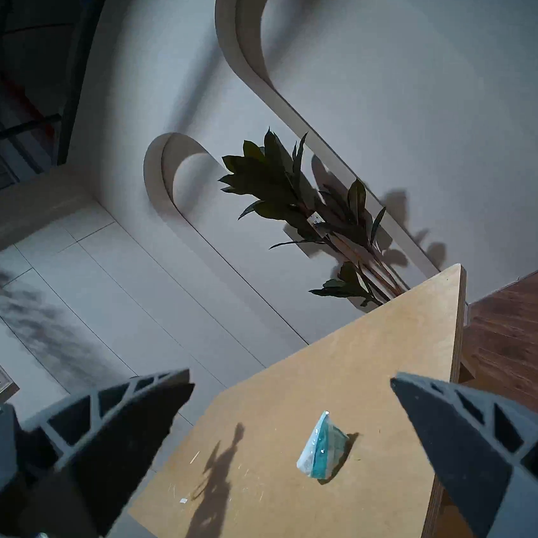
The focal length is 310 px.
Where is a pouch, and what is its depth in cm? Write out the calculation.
Pixel: (322, 453)
Edges: (311, 477), (338, 427)
Size in the image = √((338 - 311)² + (477 - 427)²) = 57 px
Real size ≈ 7.4 cm
Depth = focal length × real size / size in the image = 310 × 7.4 / 57 = 40.2 cm
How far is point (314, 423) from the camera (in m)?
0.541
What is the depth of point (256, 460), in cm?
59.9
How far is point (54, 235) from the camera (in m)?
2.209
